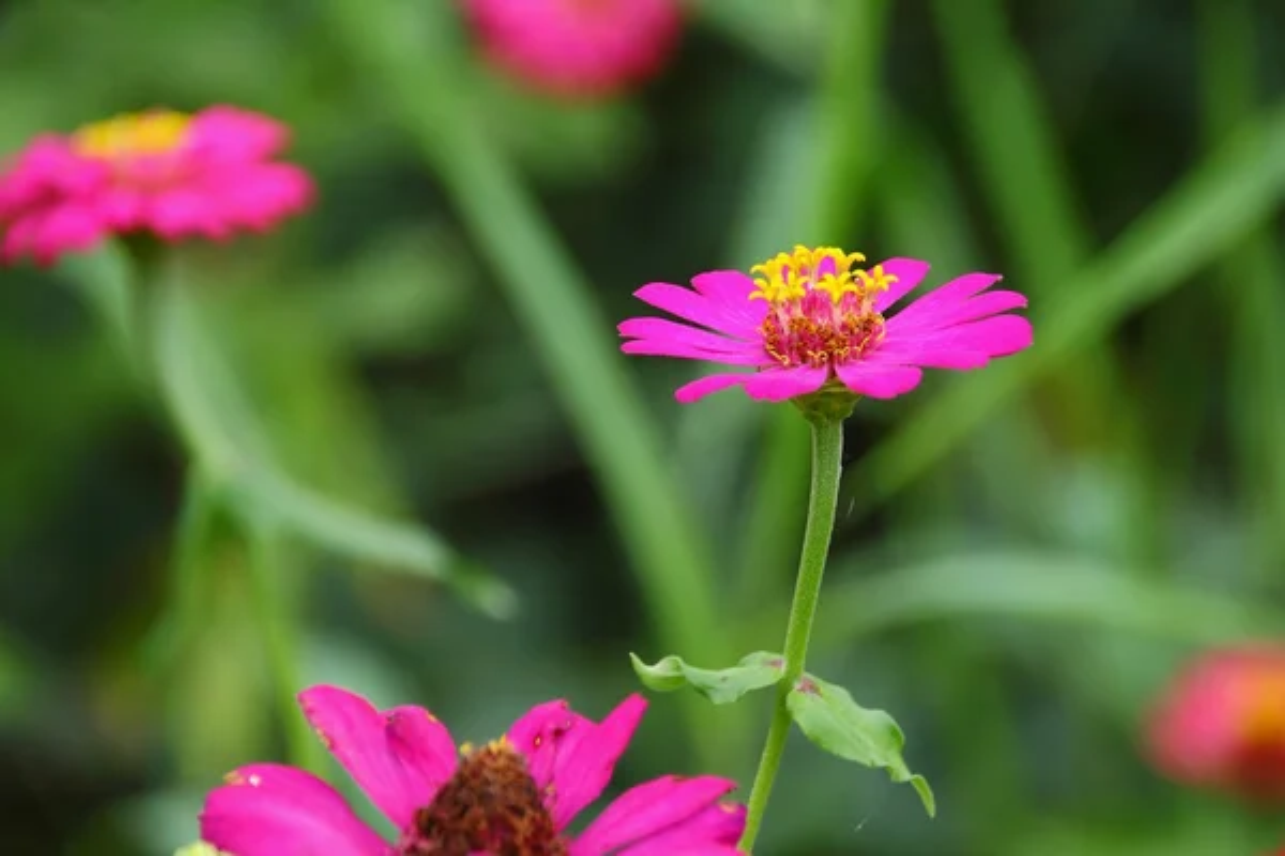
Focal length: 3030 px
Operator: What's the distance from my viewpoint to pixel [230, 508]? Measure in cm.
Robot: 61.8cm.
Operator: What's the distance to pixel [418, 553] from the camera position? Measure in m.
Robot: 0.624m.
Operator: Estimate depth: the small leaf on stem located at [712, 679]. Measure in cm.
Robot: 43.6cm.
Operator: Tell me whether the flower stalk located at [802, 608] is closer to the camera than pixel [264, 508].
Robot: Yes.
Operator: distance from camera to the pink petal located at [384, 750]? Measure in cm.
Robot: 44.0cm.
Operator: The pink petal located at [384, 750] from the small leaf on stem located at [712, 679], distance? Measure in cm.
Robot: 4.9cm.
